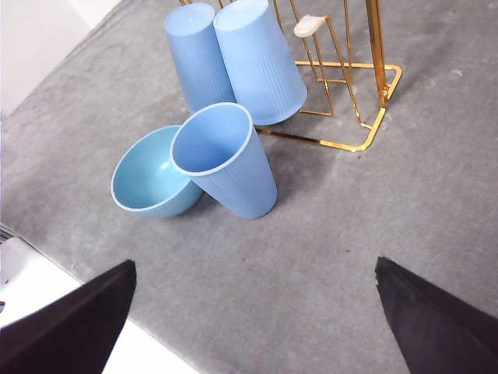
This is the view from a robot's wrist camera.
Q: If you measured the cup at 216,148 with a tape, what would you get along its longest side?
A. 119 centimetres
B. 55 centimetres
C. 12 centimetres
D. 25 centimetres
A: C.
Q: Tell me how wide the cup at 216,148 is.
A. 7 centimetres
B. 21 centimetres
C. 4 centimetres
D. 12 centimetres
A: A.
